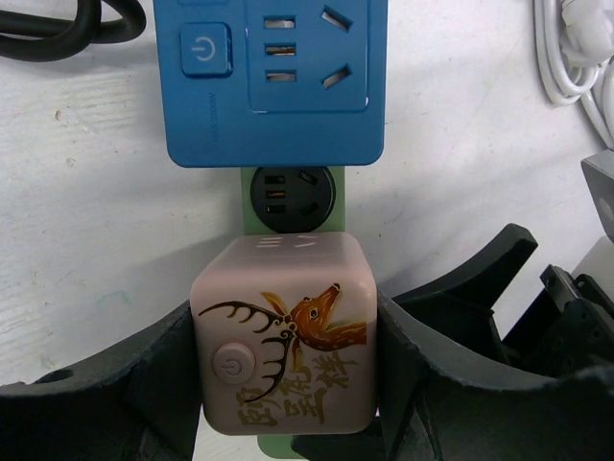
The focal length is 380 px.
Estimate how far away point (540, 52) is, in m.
0.260
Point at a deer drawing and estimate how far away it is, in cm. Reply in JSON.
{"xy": [308, 326], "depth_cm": 11.1}
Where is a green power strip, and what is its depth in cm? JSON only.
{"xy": [275, 447], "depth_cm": 19.0}
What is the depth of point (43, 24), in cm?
13.0
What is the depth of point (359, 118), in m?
0.100
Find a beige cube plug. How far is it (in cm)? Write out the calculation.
Location: (284, 304)
Edges: (196, 337), (375, 331)
Apparent size = √((375 - 196)² + (337 - 331)²) = 179 px
Actual size ≈ 5.4 cm
Distance from the camera = focal length × actual size / apparent size = 380 × 5.4 / 179 = 11.5 cm
